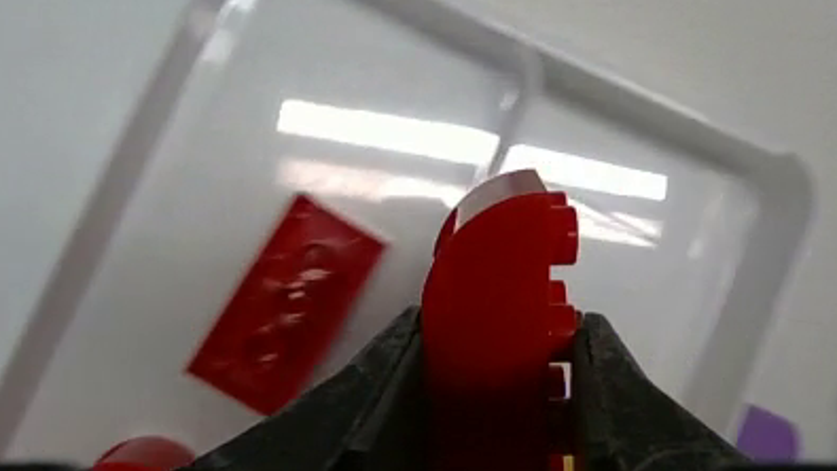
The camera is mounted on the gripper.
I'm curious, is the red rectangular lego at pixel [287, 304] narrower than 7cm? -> Yes.
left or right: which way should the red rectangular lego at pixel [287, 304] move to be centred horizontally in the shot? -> right
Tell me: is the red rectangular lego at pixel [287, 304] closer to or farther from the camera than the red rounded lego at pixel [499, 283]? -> farther
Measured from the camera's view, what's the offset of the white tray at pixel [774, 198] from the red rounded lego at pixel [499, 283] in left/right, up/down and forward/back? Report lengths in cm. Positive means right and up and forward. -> 9.0, 2.1, 16.9
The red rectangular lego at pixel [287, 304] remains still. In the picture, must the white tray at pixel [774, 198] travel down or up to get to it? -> down
